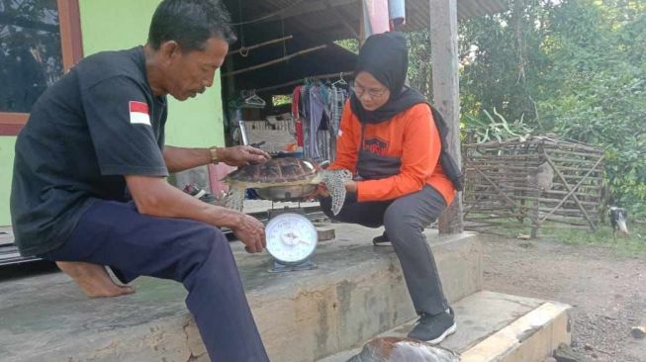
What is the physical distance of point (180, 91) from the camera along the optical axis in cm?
199

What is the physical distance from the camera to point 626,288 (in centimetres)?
527

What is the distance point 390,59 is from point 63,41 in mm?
2847

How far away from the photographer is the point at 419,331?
8.34ft

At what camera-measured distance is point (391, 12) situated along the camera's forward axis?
13.8 feet

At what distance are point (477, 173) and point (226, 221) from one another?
7744 millimetres

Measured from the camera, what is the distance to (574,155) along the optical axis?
27.6ft

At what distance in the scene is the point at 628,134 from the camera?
9305 mm

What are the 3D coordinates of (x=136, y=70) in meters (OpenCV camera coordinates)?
(-0.70, -0.41, 1.81)

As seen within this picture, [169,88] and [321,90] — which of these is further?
[321,90]

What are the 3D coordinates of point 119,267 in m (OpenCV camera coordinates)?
(-0.82, 0.35, 1.95)

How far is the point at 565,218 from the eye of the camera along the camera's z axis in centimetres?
875

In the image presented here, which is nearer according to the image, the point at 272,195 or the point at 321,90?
the point at 272,195

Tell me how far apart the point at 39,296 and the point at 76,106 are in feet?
3.71

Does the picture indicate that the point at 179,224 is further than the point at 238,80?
No

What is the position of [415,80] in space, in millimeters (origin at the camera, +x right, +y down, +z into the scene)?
(2594, -2801, 13555)

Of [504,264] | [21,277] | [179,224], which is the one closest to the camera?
[179,224]

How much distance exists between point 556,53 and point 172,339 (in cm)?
1304

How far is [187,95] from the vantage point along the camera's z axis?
202 cm

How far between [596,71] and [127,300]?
41.0ft

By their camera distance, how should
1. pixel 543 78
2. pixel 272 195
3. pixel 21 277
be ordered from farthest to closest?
pixel 543 78 → pixel 21 277 → pixel 272 195

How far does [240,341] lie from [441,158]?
175cm

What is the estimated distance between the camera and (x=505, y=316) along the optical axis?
3.18 metres
